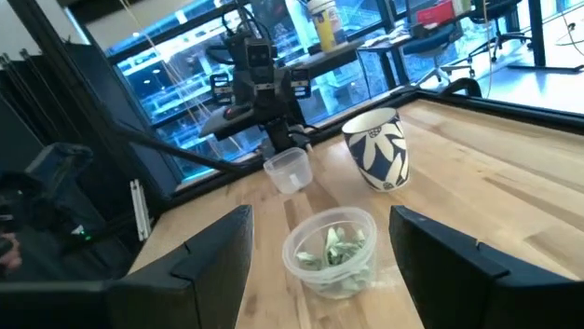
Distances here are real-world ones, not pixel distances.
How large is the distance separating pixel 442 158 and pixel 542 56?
284.0cm

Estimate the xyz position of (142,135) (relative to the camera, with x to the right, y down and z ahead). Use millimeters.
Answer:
(-361, -70, 735)

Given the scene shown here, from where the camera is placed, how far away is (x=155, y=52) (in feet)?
10.052

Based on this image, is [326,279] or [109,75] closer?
[326,279]

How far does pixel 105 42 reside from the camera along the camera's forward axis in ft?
9.335

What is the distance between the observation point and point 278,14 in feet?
4.201

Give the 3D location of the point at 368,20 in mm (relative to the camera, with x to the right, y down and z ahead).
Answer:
(785, -1480, 3084)

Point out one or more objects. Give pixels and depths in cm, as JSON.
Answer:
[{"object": "round tub", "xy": [332, 248], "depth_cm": 32.4}]

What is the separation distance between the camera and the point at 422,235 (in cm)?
8.2

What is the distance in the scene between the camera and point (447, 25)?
2.039m

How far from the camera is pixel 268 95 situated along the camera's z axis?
567 mm

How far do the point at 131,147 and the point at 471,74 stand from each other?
312.5cm

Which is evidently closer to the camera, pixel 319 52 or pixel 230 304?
pixel 230 304

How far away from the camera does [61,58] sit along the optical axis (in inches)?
25.30

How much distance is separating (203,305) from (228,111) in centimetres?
124.6

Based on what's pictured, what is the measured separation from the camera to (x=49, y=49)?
2.078 feet

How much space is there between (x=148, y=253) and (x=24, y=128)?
208.7 cm
